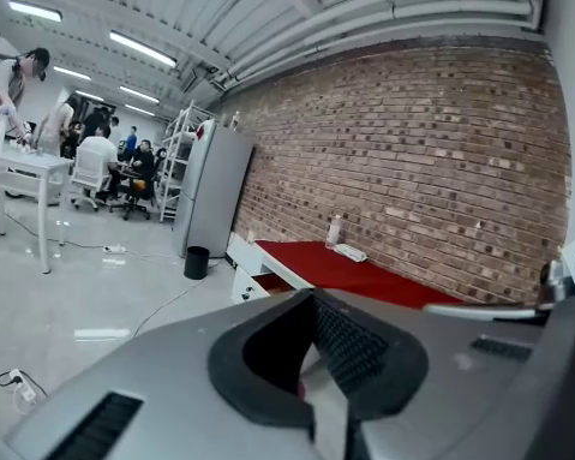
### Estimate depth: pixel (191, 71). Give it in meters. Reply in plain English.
Maybe 2.54 m.

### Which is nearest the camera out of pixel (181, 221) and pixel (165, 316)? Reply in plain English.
Pixel (165, 316) is closer.

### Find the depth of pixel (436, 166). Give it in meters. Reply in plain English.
Depth: 0.79 m.

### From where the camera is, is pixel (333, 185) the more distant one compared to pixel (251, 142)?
no

